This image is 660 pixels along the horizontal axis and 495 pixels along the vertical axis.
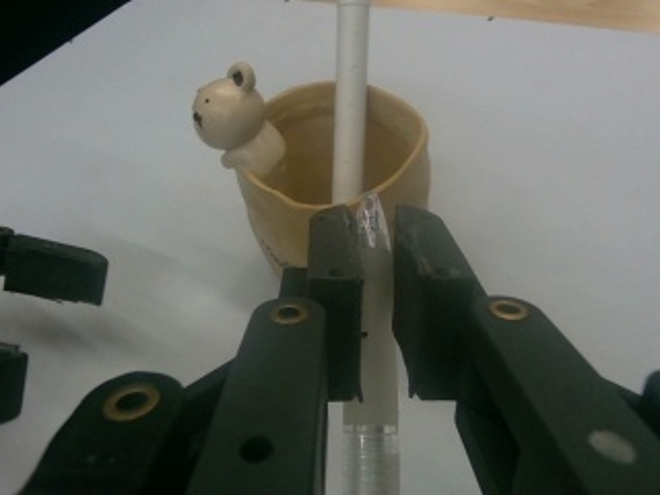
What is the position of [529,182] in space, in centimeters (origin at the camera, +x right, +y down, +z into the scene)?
(10.6, -3.5, 23.5)

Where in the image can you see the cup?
(295, 159)

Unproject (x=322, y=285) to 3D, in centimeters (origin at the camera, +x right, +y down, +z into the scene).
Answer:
(-0.1, 0.6, 7.6)

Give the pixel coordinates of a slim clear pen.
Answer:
(372, 341)

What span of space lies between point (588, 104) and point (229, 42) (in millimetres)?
299

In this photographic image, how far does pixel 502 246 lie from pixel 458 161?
6.4 cm

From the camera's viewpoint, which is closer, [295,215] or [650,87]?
[295,215]

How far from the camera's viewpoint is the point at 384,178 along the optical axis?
0.21 meters

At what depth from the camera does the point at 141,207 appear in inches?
11.17

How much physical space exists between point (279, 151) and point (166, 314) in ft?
0.37

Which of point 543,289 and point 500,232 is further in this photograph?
point 500,232

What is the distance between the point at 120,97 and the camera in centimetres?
37.6

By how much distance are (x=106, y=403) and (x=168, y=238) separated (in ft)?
0.72

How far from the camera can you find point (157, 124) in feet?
1.12

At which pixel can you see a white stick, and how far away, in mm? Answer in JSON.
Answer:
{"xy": [351, 93], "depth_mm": 173}

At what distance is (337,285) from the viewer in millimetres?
76

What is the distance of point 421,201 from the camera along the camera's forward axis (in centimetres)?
16.8

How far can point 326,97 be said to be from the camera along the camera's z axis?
0.19m

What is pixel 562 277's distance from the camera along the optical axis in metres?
0.20

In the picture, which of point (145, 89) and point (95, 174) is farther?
point (145, 89)
